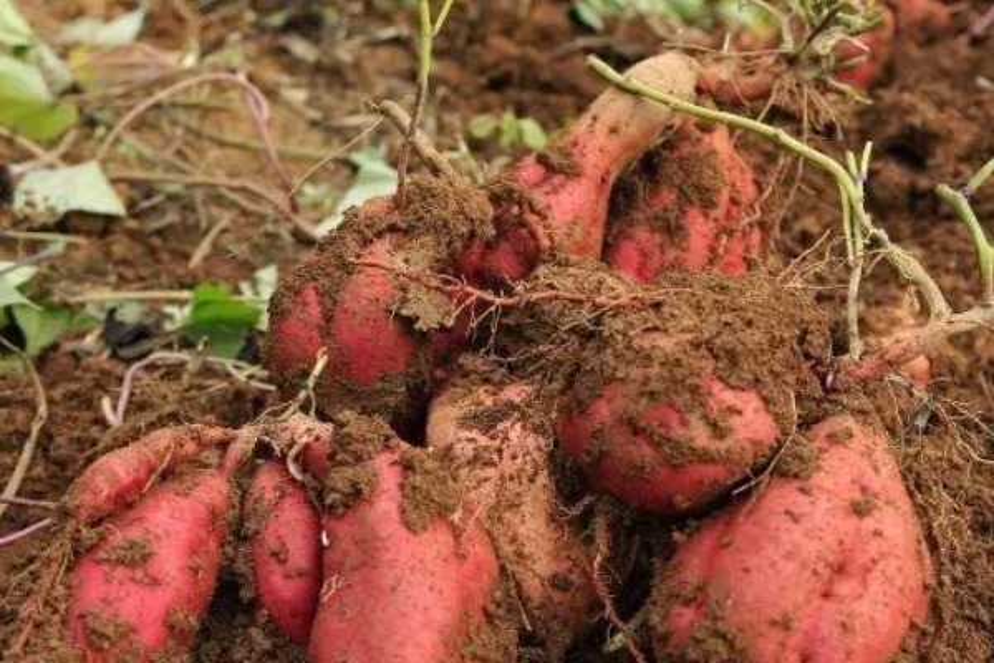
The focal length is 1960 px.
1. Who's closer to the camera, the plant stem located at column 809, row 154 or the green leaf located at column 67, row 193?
the plant stem
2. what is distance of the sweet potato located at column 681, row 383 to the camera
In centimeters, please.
77.3 cm
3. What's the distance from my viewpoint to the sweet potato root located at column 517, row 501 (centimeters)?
82.5 cm
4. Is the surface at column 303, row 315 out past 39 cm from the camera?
yep
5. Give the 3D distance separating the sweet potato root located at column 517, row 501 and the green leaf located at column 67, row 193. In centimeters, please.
46.1 cm
